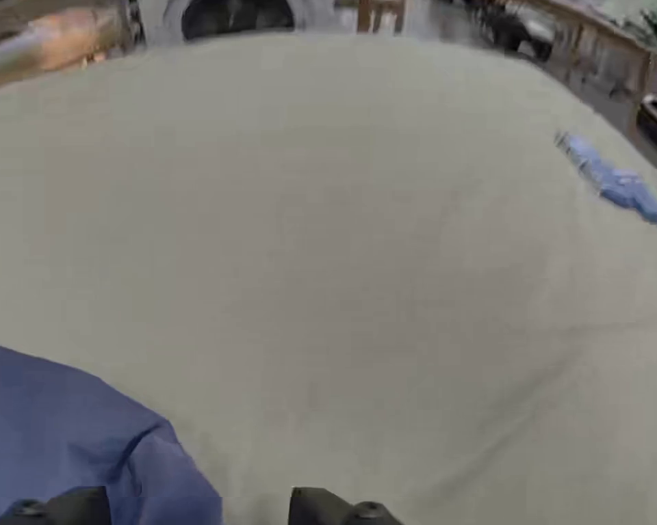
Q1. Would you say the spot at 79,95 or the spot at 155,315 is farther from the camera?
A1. The spot at 79,95

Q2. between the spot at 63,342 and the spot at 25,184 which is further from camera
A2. The spot at 25,184

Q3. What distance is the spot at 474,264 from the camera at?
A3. Approximately 268 mm

